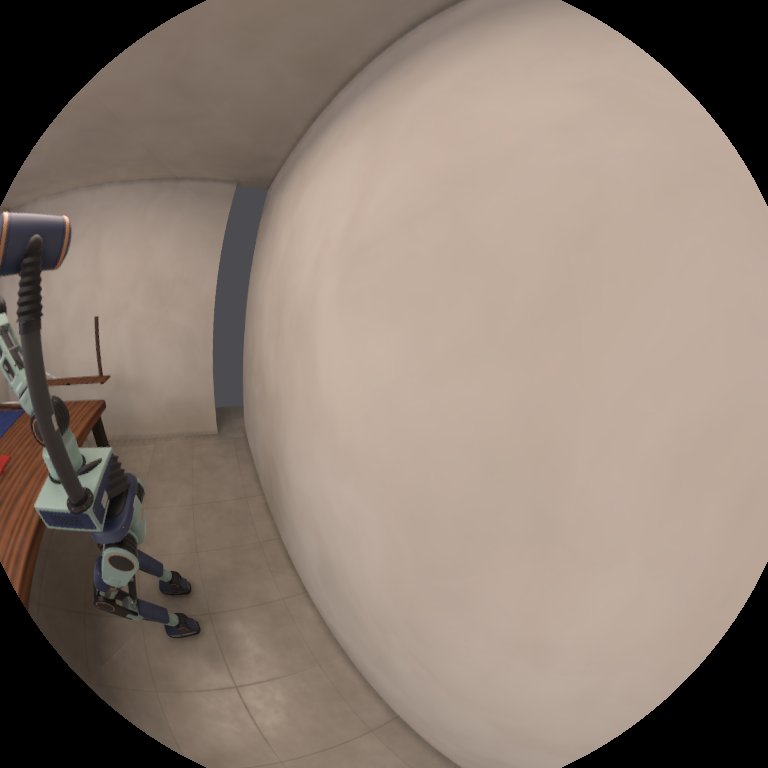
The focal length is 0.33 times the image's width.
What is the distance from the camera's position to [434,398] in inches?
11.25

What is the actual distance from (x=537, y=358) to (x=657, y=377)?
0.345ft

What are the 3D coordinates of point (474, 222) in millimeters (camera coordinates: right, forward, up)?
(96, 221, 171)

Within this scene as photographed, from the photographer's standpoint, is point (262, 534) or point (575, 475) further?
point (262, 534)

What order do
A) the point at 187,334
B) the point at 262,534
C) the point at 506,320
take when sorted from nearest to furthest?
the point at 506,320 → the point at 262,534 → the point at 187,334

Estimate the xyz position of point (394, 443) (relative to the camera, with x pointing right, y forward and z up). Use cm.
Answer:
(1.5, 34.8, -8.3)

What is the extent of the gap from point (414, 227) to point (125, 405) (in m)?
2.600

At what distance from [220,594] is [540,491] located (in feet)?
4.835

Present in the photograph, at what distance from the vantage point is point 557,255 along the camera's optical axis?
0.523ft

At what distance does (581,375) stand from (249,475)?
6.797ft

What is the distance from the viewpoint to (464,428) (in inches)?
9.95

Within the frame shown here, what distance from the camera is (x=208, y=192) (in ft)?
4.175

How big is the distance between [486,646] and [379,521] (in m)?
0.276

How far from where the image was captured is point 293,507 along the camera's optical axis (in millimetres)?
870

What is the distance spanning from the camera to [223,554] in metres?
1.005

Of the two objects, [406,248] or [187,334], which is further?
[187,334]

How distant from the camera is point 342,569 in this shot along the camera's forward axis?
54.4cm

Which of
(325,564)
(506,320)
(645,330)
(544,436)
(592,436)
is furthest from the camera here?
(325,564)

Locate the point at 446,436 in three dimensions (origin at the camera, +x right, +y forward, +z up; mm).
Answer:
(69, 273, -58)

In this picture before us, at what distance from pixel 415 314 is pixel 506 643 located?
0.451 meters

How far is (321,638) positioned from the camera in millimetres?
726

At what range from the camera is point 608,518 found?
127 millimetres
